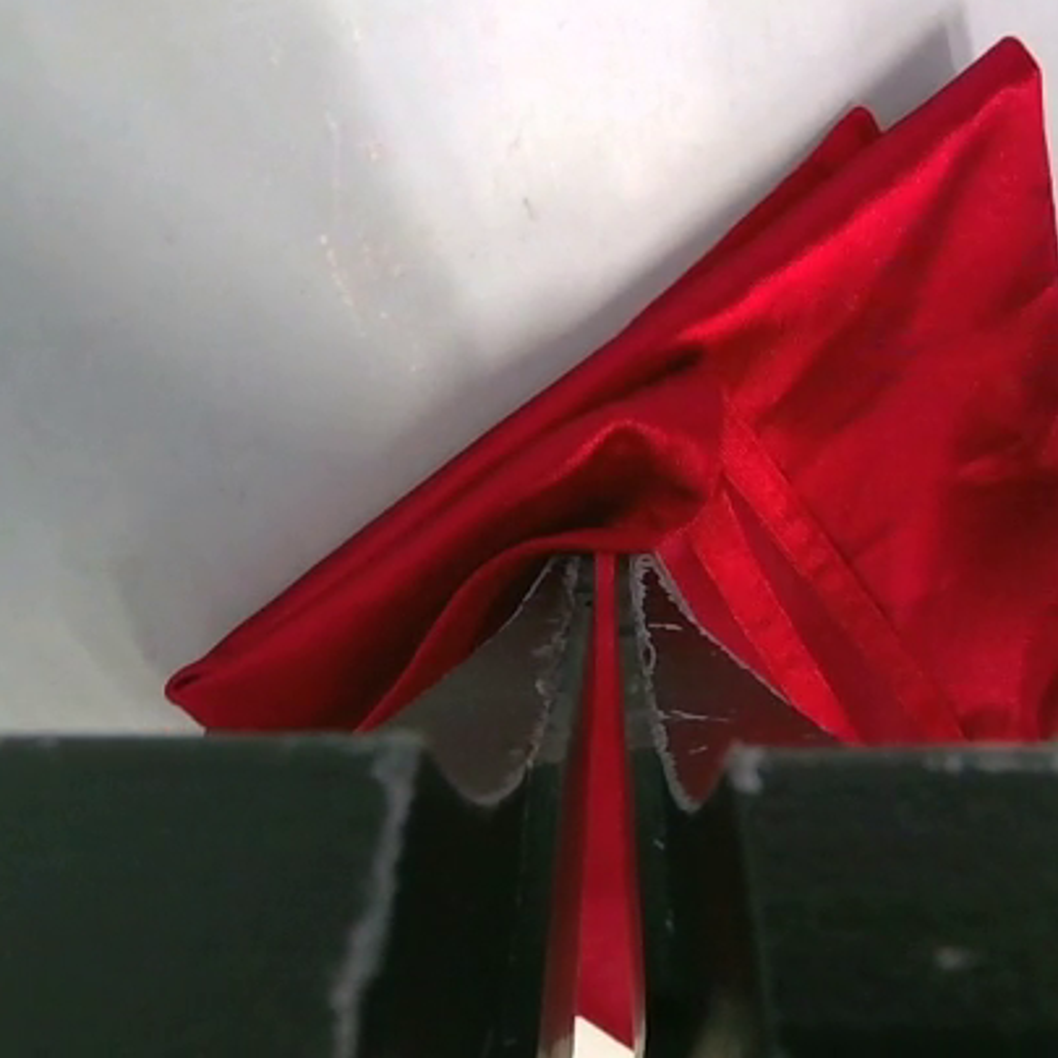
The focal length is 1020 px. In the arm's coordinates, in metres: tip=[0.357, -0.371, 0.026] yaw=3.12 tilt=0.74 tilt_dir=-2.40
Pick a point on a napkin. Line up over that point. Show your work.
Napkin: at (892, 408)
Where the gripper would land: (577, 546)
Gap right in the image ~ 0.072 m
Gap up in the image ~ 0.006 m
Image right, in the arm's axes = (cos(yaw), sin(yaw)) = (cos(3.12), sin(3.12)) = (-1.000, 0.022)
Image up, in the arm's axes = (-sin(yaw), cos(yaw)) = (-0.022, -1.000)
Move = gap right * image right + gap up * image up = 0.072 * (-1.000, 0.022) + 0.006 * (-0.022, -1.000) = (-0.072, -0.004) m
Target = tip + move = (0.357, -0.371) + (-0.072, -0.004) = (0.285, -0.375) m
Distance to move = sqrt((-0.072)**2 + (-0.004)**2) = 0.072 m
Lined up before the move (within 0.02 m)? 0.072 >= 0.02, so no
